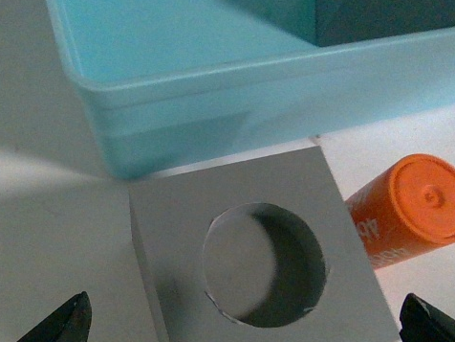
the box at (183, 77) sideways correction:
Left by 1.7 centimetres.
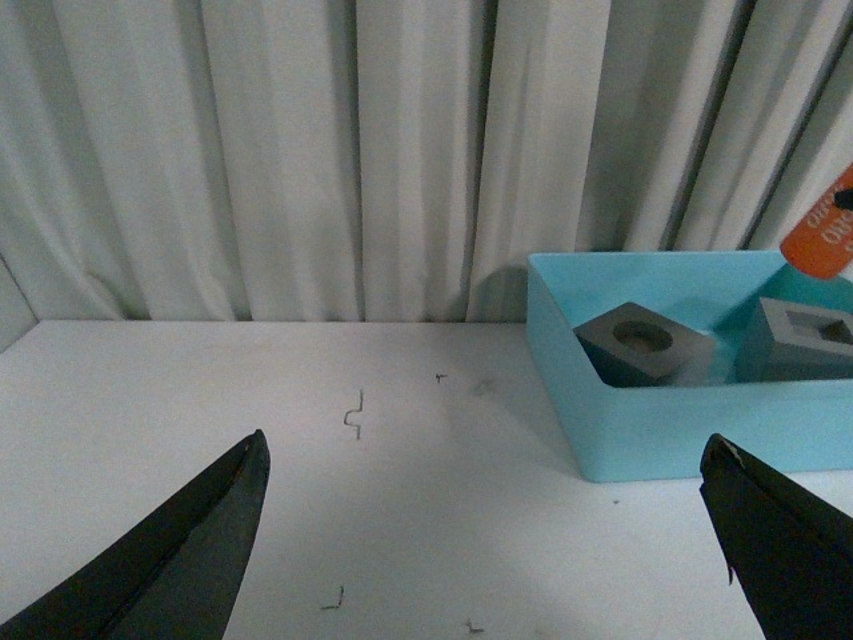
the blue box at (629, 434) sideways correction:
Right by 14.4 centimetres.
